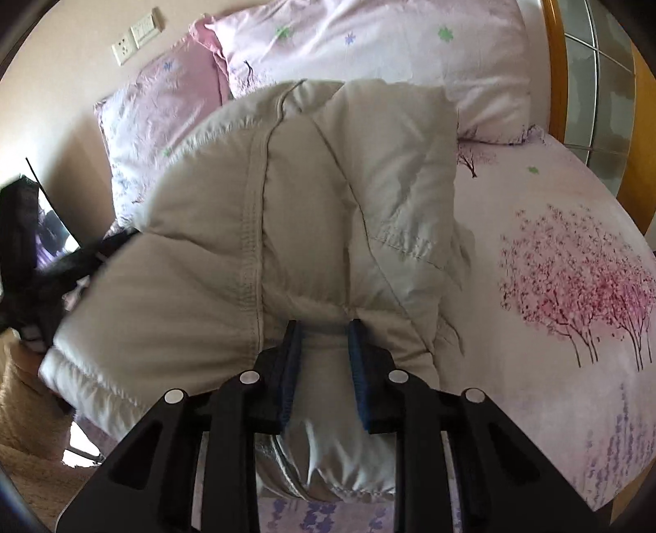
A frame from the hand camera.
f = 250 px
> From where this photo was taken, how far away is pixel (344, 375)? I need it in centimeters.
10.8 cm
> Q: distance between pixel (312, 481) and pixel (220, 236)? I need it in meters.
0.125 m
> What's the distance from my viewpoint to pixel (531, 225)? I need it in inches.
7.6 in
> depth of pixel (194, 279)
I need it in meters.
0.111 m
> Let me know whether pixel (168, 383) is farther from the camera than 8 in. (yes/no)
no
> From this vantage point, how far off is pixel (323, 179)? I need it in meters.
0.118 m
